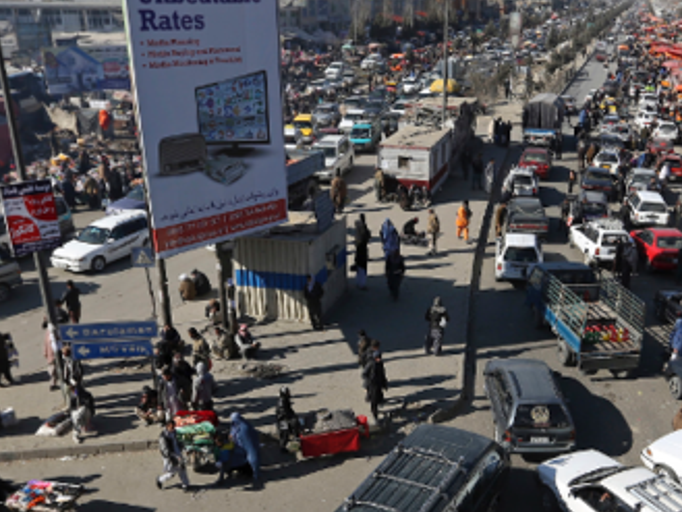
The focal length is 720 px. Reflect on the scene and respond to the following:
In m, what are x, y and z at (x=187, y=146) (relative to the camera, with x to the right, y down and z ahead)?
(-2.86, -2.03, 14.65)

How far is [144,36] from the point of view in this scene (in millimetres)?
13766

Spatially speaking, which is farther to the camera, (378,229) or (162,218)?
(378,229)

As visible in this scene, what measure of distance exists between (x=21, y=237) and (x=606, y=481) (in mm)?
10856

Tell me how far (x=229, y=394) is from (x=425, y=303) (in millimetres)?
6982

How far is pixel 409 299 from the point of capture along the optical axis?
20.6 metres

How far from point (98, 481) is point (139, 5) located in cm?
833

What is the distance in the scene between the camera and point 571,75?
74827 millimetres

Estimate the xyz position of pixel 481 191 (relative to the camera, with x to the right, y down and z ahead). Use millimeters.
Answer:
(6604, -2900, 33394)

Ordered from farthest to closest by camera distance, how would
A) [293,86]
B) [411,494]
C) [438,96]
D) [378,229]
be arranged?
[293,86], [438,96], [378,229], [411,494]

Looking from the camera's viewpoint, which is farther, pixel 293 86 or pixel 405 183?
pixel 293 86

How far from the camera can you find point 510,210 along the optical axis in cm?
2581

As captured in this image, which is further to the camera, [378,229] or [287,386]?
[378,229]

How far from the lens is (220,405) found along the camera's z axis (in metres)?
15.1

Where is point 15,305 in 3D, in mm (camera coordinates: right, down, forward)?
(-9050, 1523, 21520)

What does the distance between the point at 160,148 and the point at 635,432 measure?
10707 mm

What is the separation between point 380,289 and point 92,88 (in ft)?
123

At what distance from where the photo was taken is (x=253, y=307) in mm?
19456

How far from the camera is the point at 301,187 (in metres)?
23.2

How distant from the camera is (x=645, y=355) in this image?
56.4 ft

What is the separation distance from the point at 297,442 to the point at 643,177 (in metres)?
23.1

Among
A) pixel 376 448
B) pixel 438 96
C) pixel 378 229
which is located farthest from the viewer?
pixel 438 96

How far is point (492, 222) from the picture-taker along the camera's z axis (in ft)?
94.8
